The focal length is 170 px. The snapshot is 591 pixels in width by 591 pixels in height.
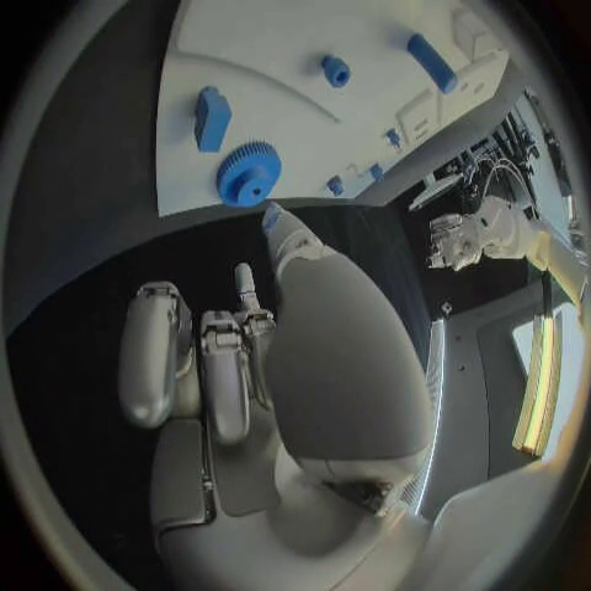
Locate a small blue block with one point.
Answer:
(211, 117)

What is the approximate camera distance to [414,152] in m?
0.237

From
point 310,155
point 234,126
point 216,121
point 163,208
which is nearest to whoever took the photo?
point 216,121

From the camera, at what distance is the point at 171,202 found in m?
0.114

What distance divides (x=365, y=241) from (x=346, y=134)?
1183 millimetres

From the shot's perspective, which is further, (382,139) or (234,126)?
(382,139)

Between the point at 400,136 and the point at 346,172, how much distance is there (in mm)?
100

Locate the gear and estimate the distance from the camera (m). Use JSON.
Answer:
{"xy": [249, 172], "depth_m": 0.119}

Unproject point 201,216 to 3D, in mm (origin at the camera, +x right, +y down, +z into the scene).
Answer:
(-100, -72, 165)

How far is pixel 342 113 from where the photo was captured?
0.360ft

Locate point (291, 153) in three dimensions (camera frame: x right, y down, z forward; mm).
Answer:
(1, -112, 142)

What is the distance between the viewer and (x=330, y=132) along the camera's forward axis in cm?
13.2

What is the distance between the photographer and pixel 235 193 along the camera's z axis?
0.428ft

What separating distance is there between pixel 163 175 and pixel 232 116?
5.8cm

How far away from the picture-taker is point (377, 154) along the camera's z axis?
0.680 ft

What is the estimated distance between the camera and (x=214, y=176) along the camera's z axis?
0.121 meters

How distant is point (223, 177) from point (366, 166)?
239mm

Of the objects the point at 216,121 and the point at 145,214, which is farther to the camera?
the point at 145,214

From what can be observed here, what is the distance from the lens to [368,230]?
1291 millimetres
